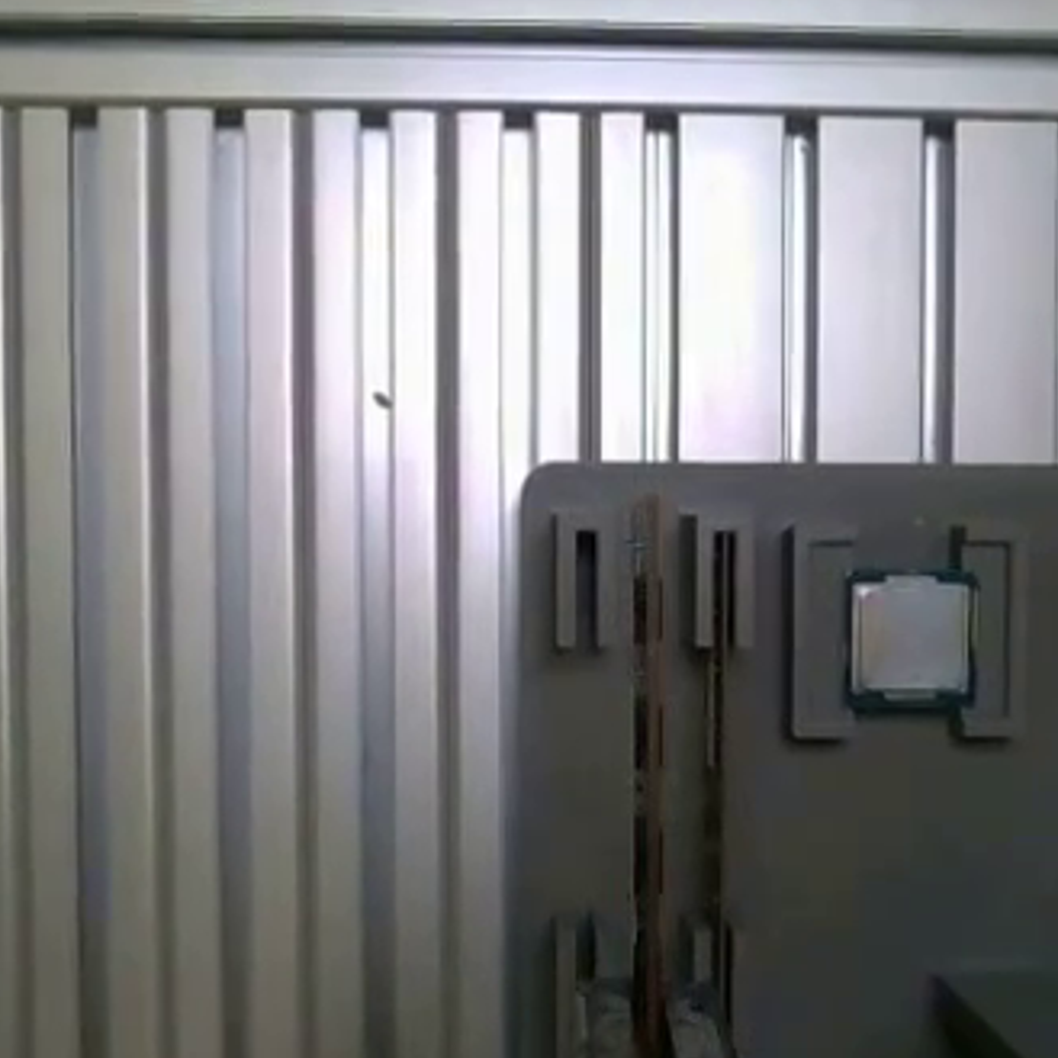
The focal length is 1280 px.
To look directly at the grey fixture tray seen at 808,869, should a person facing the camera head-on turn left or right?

Left.

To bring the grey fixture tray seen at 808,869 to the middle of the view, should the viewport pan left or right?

Right.

